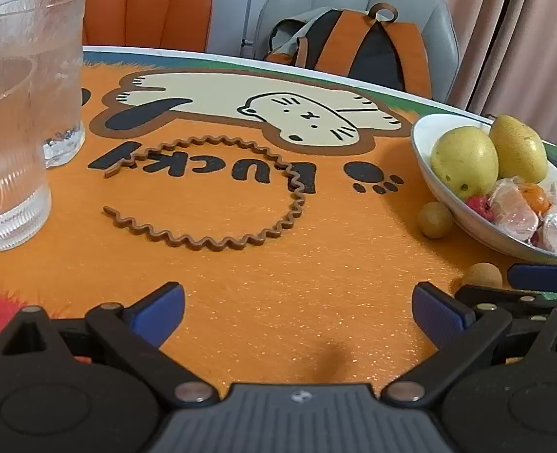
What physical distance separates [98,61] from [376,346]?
1.524 feet

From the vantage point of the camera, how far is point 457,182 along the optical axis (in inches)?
9.88

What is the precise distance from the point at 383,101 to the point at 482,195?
23.3cm

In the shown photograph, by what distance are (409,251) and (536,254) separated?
96mm

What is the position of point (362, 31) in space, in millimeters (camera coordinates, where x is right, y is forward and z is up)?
(176, 675, 412)

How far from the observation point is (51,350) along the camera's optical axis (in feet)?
0.23

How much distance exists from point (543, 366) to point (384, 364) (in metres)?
0.13

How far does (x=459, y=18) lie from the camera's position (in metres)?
1.23

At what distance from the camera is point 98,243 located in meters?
0.20

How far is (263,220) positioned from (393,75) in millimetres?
568

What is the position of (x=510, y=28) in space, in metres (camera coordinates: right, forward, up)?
(1.024, 1.185, 0.863)

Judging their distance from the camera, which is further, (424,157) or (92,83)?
(92,83)

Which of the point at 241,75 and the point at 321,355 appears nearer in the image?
the point at 321,355

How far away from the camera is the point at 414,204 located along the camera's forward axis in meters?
0.28

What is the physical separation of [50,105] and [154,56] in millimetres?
269

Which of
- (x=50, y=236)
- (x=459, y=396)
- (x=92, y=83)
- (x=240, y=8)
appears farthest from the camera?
(x=240, y=8)

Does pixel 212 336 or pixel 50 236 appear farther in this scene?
pixel 50 236

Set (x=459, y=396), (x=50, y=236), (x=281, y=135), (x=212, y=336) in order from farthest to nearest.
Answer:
(x=281, y=135) > (x=50, y=236) > (x=212, y=336) > (x=459, y=396)

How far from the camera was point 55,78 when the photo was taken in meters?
0.20

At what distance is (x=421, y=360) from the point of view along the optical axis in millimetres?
181

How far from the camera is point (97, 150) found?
0.879 feet

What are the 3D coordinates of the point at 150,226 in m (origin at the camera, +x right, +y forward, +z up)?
(-0.079, 0.215, -0.001)

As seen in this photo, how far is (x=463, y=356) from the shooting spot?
7.0cm
